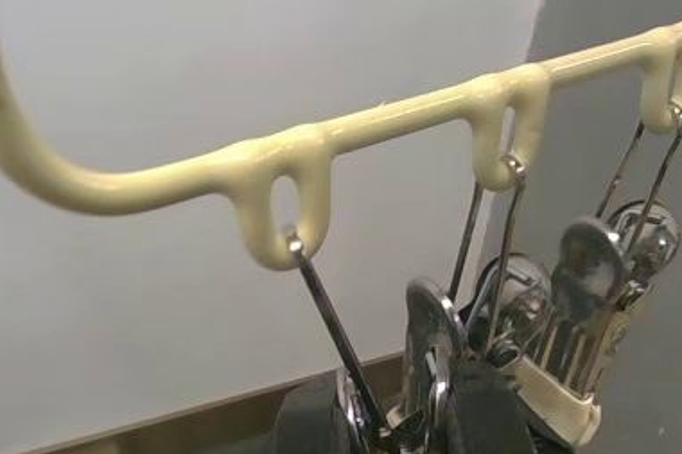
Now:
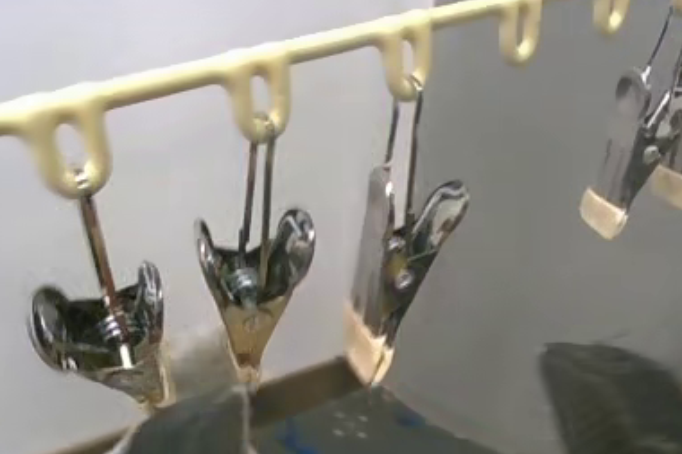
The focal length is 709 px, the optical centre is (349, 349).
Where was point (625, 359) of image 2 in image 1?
on the gripper
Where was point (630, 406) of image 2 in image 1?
on the gripper
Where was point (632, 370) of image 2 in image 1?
on the gripper
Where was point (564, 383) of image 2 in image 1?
on the gripper
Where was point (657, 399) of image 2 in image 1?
on the gripper
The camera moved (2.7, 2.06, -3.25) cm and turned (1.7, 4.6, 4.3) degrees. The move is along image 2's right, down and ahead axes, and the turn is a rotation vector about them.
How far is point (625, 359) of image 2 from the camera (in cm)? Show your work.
Same point in image 1: it moves with the camera, so can't triangulate
Estimated depth ~ 9.7 cm
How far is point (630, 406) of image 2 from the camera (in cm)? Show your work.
Same point in image 1: it moves with the camera, so can't triangulate
Estimated depth ~ 8.2 cm
